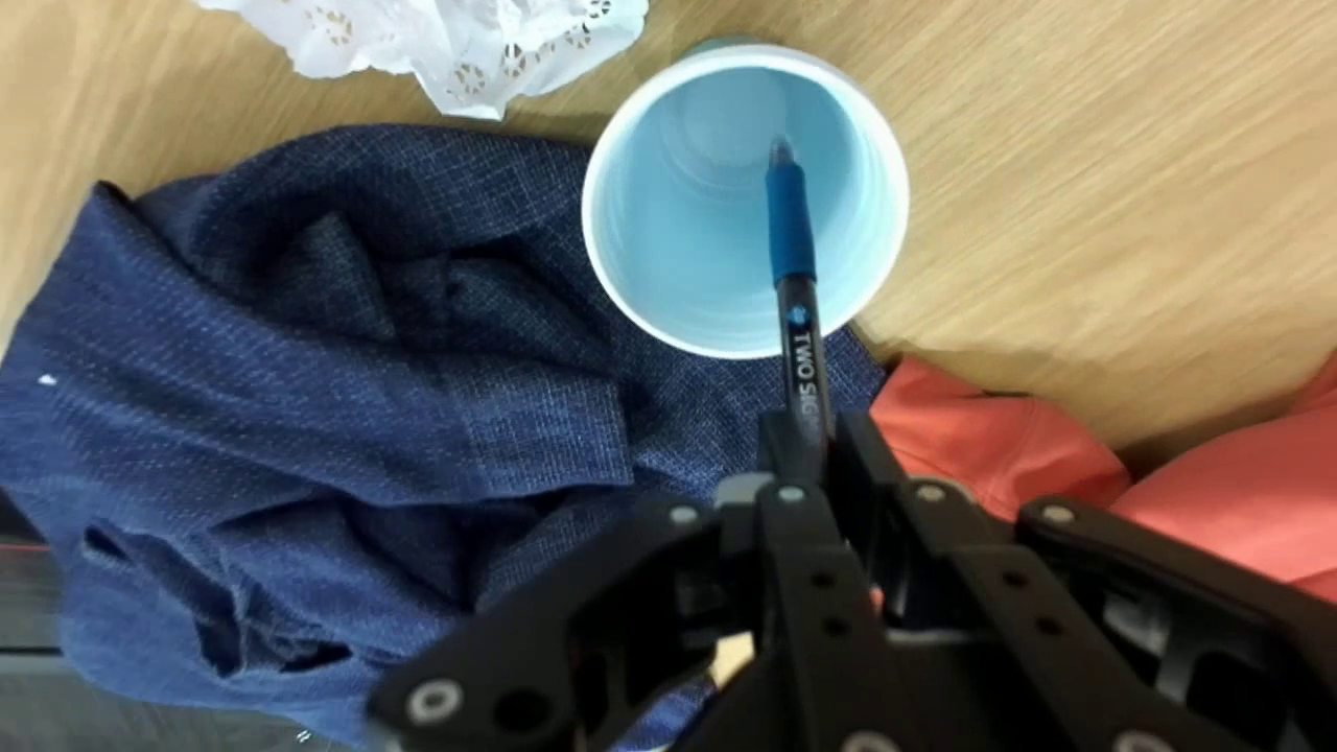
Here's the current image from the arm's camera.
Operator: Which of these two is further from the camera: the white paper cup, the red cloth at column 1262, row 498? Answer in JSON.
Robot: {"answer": "red cloth"}
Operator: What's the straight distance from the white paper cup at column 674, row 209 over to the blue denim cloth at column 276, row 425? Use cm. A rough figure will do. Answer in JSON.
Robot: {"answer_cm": 20}
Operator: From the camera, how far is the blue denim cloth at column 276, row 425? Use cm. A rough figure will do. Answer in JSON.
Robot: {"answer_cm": 33}
